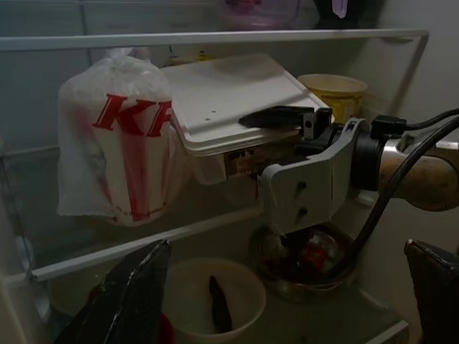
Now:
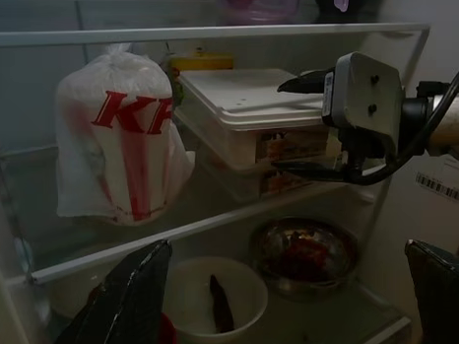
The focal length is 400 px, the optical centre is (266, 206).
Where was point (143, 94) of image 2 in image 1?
[143, 97]
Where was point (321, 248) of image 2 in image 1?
[320, 251]
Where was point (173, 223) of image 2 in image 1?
[172, 224]
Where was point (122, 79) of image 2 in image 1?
[123, 82]
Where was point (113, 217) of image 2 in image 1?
[113, 217]
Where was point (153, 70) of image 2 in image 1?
[154, 74]
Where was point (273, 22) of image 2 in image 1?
[273, 27]
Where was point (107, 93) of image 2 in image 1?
[108, 96]
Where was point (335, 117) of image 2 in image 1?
moved
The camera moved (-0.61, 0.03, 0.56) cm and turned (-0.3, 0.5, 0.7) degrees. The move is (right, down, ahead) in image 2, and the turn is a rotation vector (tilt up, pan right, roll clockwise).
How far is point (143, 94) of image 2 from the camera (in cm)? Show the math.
Same point in image 1: (143, 97)
Lens distortion: small
Corrected for the turn = (143, 97) rotated by (0.3, -0.5, -0.7) degrees = (138, 96)
Parallax in x = 138 - 143 = -5 px, too small to triangulate
Depth by eye ≈ 33.6 cm
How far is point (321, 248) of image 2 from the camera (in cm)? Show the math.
Same point in image 1: (320, 251)
Lens distortion: small
Corrected for the turn = (320, 251) rotated by (0.3, -0.5, -0.7) degrees = (317, 248)
Parallax in x = 317 - 321 = -4 px, too small to triangulate
Depth by eye ≈ 67.3 cm
